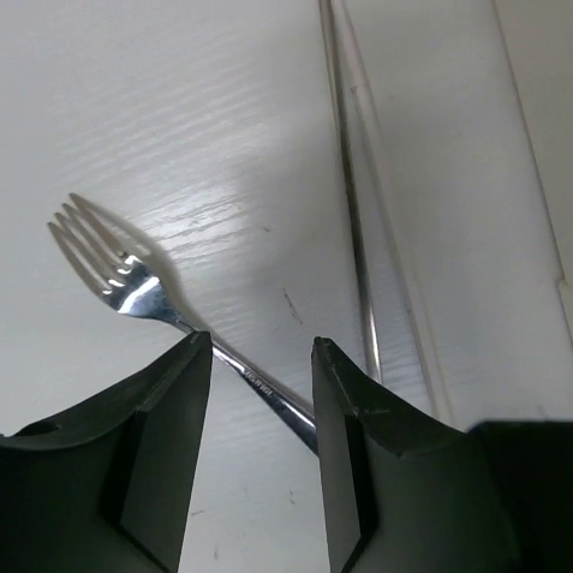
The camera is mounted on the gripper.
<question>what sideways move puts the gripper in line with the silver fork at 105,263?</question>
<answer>Looks like 6.4 cm left.</answer>
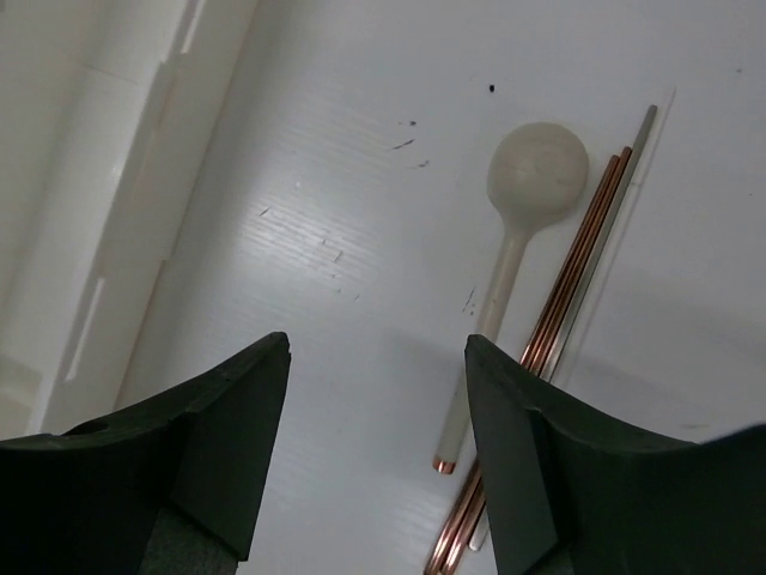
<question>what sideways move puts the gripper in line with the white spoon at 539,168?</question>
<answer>Looks like 7.0 cm right.</answer>
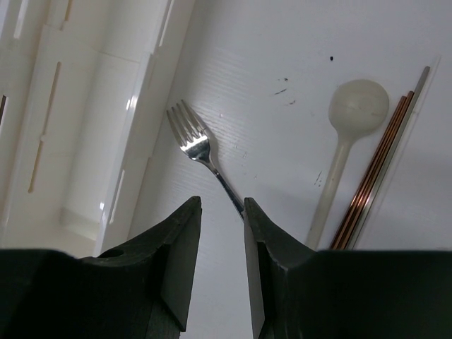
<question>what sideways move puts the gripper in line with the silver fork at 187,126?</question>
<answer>Looks like 3.7 cm left.</answer>
